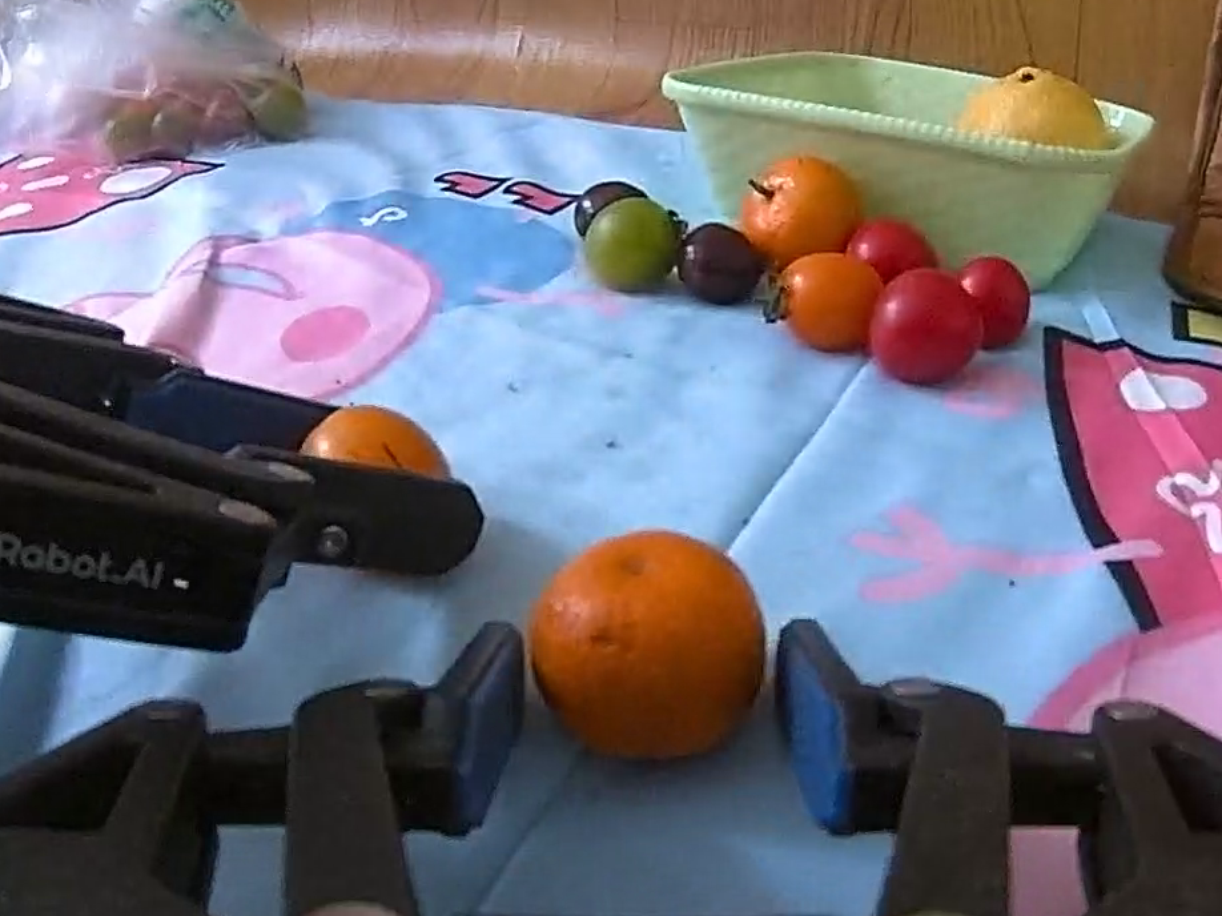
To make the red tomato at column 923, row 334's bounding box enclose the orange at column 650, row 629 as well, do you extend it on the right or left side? left
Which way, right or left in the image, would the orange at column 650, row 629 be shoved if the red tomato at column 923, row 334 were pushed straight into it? left
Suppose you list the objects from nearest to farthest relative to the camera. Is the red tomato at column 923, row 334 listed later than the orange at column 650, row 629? yes
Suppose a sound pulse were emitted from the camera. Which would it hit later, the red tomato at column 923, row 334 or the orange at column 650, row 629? the red tomato
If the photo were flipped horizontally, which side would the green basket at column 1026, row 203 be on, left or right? left
